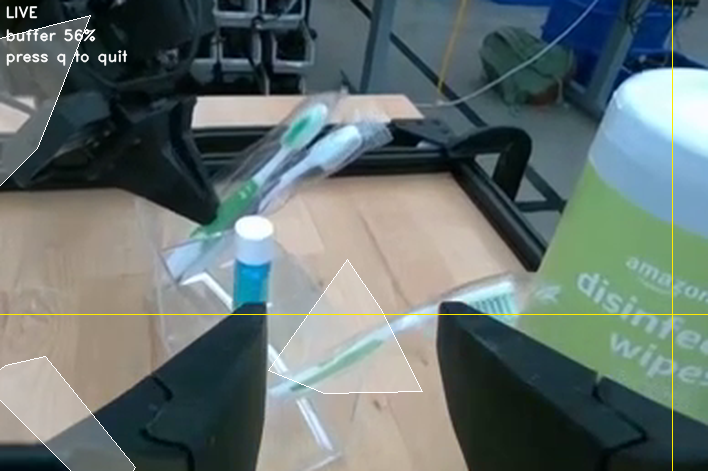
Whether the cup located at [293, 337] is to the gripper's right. no
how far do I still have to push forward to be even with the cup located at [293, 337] 10.0in ahead.
